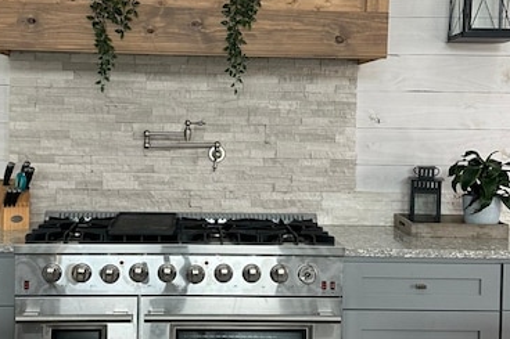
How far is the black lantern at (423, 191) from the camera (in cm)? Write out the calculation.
Edges: (426, 166), (424, 223)
Actual span ≈ 26.4 cm
Span in pixels = √((426 - 424)² + (223 - 166)²) = 57 px
Focal length ≈ 850 px
Depth = focal length · actual span / span in pixels = 850 · 26.4 / 57 = 393.7 cm
